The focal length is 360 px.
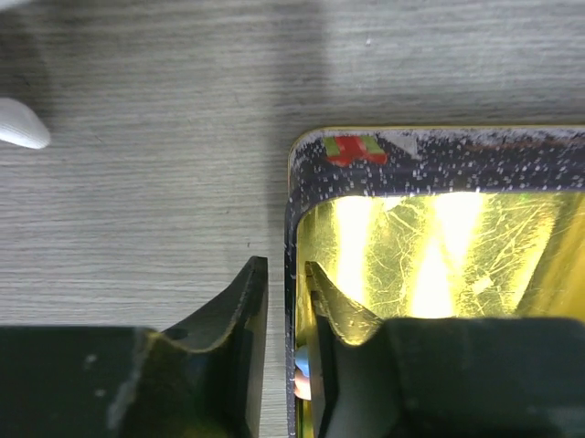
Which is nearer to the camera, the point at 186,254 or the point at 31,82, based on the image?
the point at 31,82

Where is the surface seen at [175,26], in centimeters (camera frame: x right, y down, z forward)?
(-4.1, -6.8, 12.4)

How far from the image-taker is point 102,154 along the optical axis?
0.148 m

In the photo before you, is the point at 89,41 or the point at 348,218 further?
the point at 348,218

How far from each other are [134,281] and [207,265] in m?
0.041

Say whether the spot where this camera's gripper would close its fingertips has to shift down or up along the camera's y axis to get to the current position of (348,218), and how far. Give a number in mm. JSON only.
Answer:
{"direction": "up", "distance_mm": 19}

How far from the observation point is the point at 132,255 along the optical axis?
17.6 cm

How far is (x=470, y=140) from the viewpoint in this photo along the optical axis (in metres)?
0.116

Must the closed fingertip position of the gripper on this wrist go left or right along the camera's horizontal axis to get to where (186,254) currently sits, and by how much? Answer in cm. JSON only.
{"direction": "left", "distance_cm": 4.9}

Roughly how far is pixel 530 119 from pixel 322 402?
0.135 m

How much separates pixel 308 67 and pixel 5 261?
174mm

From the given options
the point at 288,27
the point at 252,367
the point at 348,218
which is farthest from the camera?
the point at 348,218

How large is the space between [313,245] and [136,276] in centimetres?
9.3

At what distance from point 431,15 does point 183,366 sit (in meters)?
0.133

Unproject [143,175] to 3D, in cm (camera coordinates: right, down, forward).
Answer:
(-6.4, -1.9, 15.3)

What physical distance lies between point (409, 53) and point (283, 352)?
0.556 ft

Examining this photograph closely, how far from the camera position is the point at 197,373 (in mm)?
49

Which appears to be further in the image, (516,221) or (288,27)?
(516,221)

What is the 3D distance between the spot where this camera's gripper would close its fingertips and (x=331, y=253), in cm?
2.8

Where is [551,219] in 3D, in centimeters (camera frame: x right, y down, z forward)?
(11.4, -0.1, 15.7)

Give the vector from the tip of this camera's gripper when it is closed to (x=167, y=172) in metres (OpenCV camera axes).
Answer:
(-0.050, -0.039, 0.003)

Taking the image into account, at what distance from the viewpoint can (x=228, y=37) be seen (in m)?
0.125

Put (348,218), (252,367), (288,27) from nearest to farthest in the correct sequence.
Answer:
(252,367) → (288,27) → (348,218)

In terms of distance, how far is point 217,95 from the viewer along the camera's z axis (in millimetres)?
136

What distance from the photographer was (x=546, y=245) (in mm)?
164

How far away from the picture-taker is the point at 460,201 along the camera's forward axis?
154mm

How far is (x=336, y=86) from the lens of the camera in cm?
13.4
